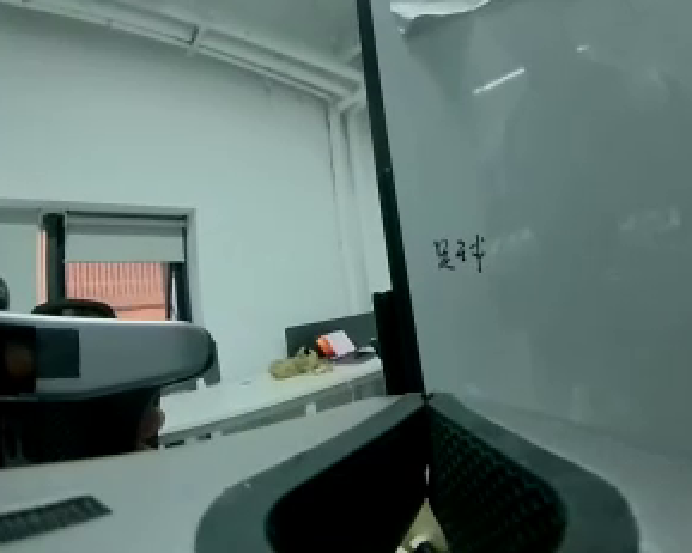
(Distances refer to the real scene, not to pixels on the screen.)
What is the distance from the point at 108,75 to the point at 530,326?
2.67 meters

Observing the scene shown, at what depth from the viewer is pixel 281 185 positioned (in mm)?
2618

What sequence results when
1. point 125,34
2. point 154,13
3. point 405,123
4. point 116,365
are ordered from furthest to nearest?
point 125,34, point 154,13, point 405,123, point 116,365

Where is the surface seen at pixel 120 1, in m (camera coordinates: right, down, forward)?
(-1.381, -1.486, 1.638)

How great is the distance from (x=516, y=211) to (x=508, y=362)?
118 mm

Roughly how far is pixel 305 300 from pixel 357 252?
0.59 m

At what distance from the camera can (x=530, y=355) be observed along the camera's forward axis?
0.25 metres

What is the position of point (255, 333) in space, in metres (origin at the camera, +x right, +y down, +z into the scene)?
(-0.581, 0.367, 2.360)

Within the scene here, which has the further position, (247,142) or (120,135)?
(247,142)

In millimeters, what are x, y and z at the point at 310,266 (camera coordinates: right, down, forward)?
(-261, -67, 2662)

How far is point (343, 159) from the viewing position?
2928mm

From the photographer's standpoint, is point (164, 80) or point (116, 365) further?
point (164, 80)

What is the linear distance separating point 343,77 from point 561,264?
9.501 ft

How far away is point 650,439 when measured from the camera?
185mm

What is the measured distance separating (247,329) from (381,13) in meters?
2.20

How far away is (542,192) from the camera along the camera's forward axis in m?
0.23

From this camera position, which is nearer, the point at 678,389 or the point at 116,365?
the point at 116,365

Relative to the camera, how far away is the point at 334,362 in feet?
7.62

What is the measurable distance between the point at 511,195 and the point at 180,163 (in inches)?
93.59

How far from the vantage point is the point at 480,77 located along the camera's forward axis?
25.5 centimetres

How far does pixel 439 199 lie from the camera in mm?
296

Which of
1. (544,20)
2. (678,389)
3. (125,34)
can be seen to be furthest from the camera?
(125,34)

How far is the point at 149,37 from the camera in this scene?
1.91 metres
